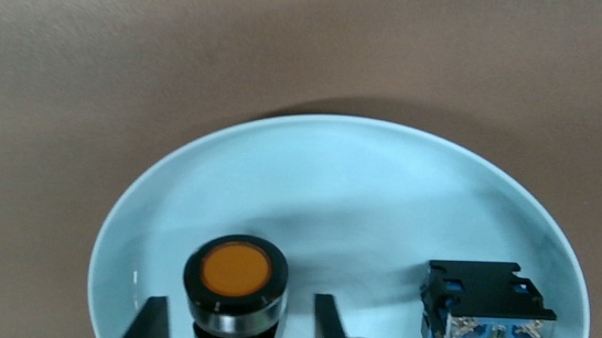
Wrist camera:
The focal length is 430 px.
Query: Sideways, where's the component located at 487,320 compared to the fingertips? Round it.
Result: Right 8 centimetres
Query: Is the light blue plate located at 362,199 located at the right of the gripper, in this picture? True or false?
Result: True
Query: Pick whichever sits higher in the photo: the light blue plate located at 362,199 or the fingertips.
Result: The light blue plate located at 362,199
